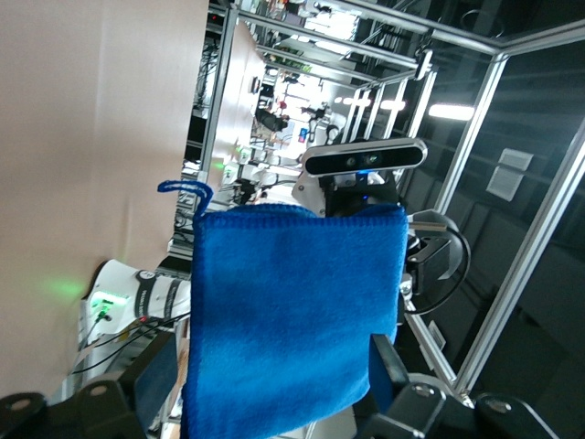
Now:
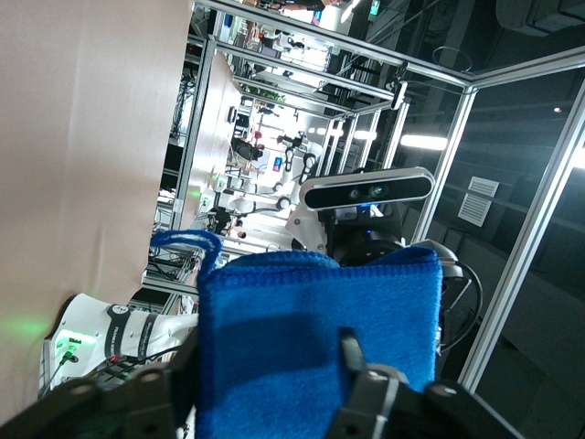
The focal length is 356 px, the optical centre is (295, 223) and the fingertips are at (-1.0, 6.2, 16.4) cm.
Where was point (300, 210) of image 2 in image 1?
[303, 177]
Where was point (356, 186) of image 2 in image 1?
[352, 154]
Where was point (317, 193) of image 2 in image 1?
[317, 160]
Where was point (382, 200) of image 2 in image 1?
[377, 168]
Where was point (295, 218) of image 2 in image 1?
[300, 184]
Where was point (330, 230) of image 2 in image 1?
[329, 195]
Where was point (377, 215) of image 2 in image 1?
[376, 183]
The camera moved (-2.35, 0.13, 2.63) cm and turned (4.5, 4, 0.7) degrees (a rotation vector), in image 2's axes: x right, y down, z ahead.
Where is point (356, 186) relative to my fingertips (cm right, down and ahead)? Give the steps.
Same point in image 1: (352, 154)
Lens distortion: small
Without the rotation = (352, 154) rotated by (-4.5, -4, -0.7) degrees = (326, 183)
Shift in x = 326 - 356 = -30 px
Pixels from centre = 326 - 295 = 31 px
Depth = (focal length × move right - pixels from centre × move ahead) / shift = (356 × (-2.35) - 31 × 2.63) / (-30) = (-836.6 - 81.53) / (-30) = -918.13 / (-30) = 30.6 cm
Right of the camera = (x - centre x) × depth / focal length = (356 - 295) × 30.6 / 356 = 5.2 cm
Down from the camera = (y - centre y) × depth / focal length = (186 - 223) × 30.6 / 356 = -3.2 cm
From the fingertips = (right, down, depth) - fingertips = (5.2, -3.2, 30.6) - (-1.0, 6.2, 16.4) = (6.2, -9.4, 14.2) cm
Would the fingertips close on that exact spot? no
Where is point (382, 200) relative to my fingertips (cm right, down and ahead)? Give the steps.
Same point in image 1: (377, 168)
Lens distortion: small
Without the rotation = (377, 168) rotated by (-4.5, -4, -0.7) degrees = (350, 196)
Shift in x = 350 - 382 = -32 px
Pixels from centre = 350 - 295 = 55 px
Depth = (focal length × move right - pixels from centre × move ahead) / shift = (356 × (-2.35) - 55 × 2.63) / (-32) = (-836.6 - 144.65) / (-32) = -981.25 / (-32) = 30.7 cm
Right of the camera = (x - centre x) × depth / focal length = (382 - 295) × 30.7 / 356 = 7.5 cm
Down from the camera = (y - centre y) × depth / focal length = (200 - 223) × 30.7 / 356 = -2.0 cm
From the fingertips = (right, down, depth) - fingertips = (7.5, -2.0, 30.7) - (-1.0, 6.2, 16.4) = (8.5, -8.2, 14.3) cm
Would the fingertips close on that exact spot? no
